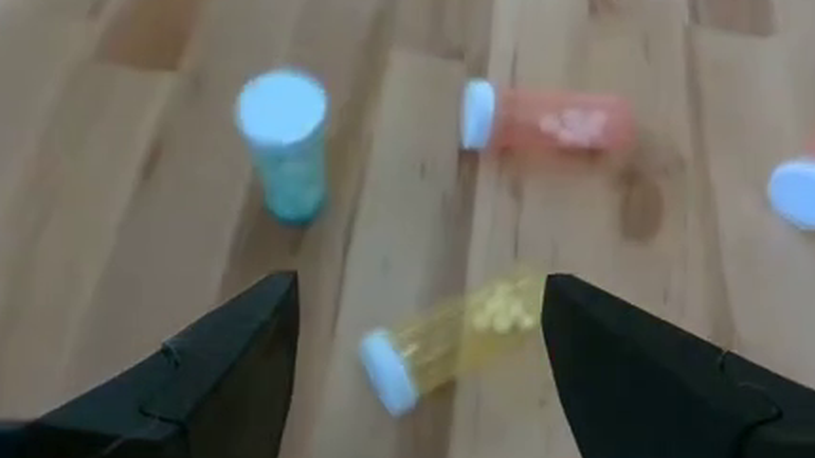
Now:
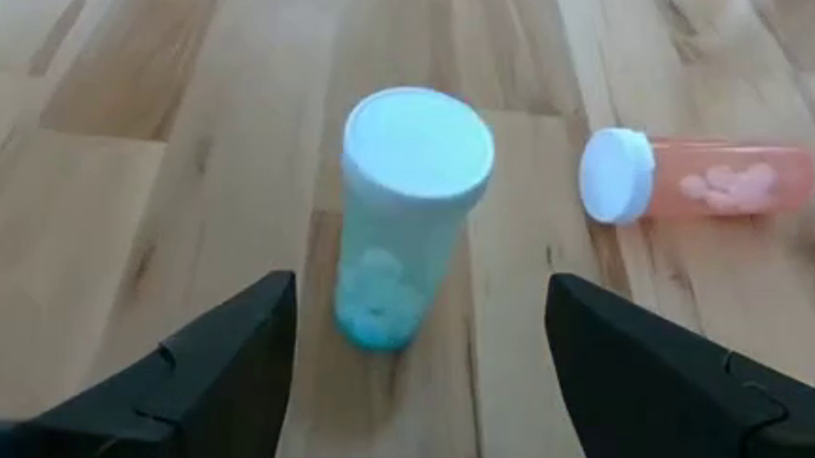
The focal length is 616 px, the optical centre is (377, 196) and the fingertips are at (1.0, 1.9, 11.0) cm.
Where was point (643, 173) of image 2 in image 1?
[487, 118]
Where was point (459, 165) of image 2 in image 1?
[301, 123]
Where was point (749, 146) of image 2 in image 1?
[601, 95]
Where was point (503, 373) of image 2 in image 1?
[373, 244]
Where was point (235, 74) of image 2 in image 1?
[228, 17]
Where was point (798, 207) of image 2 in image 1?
[623, 146]
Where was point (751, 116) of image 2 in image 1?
[630, 64]
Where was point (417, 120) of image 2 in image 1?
[284, 94]
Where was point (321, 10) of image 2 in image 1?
out of view
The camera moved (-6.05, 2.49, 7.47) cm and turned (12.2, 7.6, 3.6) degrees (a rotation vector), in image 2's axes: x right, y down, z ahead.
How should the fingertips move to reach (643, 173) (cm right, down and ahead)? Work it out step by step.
In image 1: (487, 118)
Lens distortion: small
Corrected for the turn = (487, 118) rotated by (-12.2, -7.6, -3.6) degrees = (403, 246)
Parallax in x = 403 - 643 = -240 px
Pixels from centre = 403 - 377 = 26 px
Depth = (focal length · move right - pixels from centre · move ahead) / parallax = (616 · (-6.05) - 26 · 7.47) / (-240) = (-3726.8 - 194.22) / (-240) = -3921.02 / (-240) = 16.3 cm
Right of the camera = (x - centre x) · depth / focal length = (643 - 377) · 16.3 / 616 = 7.0 cm
Down from the camera = (y - centre y) · depth / focal length = (173 - 196) · 16.3 / 616 = -0.6 cm
Offset = (right, down, depth) - fingertips = (7.0, -0.6, 16.3) - (1.0, 1.9, 11.0) = (6.0, -2.5, 5.3) cm
Between the fingers? no
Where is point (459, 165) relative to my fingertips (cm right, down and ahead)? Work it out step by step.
In image 1: (301, 123)
Lens distortion: small
Corrected for the turn = (301, 123) rotated by (-12.2, -7.6, -3.6) degrees = (216, 262)
Parallax in x = 216 - 459 = -243 px
Pixels from centre = 216 - 377 = -161 px
Depth = (focal length · move right - pixels from centre · move ahead) / parallax = (616 · (-6.05) - (-161) · 7.47) / (-243) = (-3726.8 - (-1202.67)) / (-243) = -2524.13 / (-243) = 10.4 cm
Right of the camera = (x - centre x) · depth / focal length = (459 - 377) · 10.4 / 616 = 1.4 cm
Down from the camera = (y - centre y) · depth / focal length = (165 - 196) · 10.4 / 616 = -0.5 cm
Offset = (right, down, depth) - fingertips = (1.4, -0.5, 10.4) - (1.0, 1.9, 11.0) = (0.4, -2.4, -0.6) cm
Between the fingers? no
